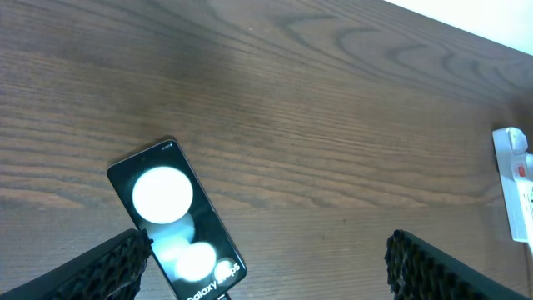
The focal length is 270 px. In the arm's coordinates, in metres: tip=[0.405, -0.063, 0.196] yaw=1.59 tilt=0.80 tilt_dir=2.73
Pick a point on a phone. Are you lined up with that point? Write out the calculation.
Phone: at (163, 197)
Spot straight below the gripper: (189, 228)
Gap right in the picture: about -0.027 m
Gap up in the picture: about 0.029 m
Picture right, in the arm's axes = (cos(yaw), sin(yaw)) = (cos(1.59), sin(1.59)) = (-0.019, 1.000)
Picture up, in the arm's axes = (-sin(yaw), cos(yaw)) = (-1.000, -0.019)
Move = gap right * picture right + gap up * picture up = -0.027 * (-0.019, 1.000) + 0.029 * (-1.000, -0.019) = (-0.028, -0.028) m
Target = tip + move = (0.405, -0.063) + (-0.028, -0.028) = (0.377, -0.091) m
Length of the move = sqrt((-0.028)^2 + (-0.028)^2) = 0.040 m
Lined up (within 0.02 m)? 0.040 >= 0.02, so no
